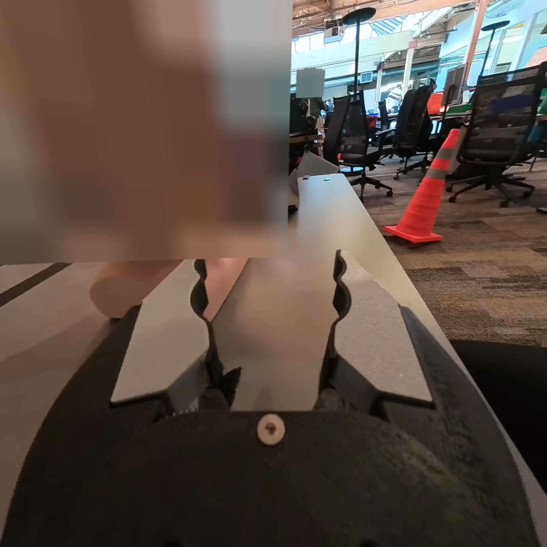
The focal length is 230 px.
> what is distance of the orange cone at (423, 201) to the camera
Its depth is about 159.3 centimetres.
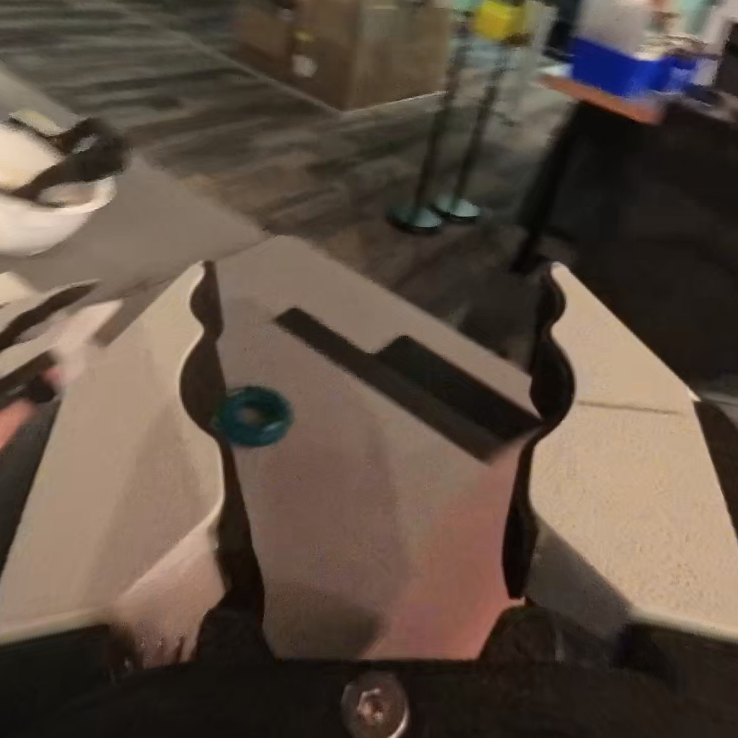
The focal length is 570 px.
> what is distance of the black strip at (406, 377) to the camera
Its depth is about 70.6 centimetres.
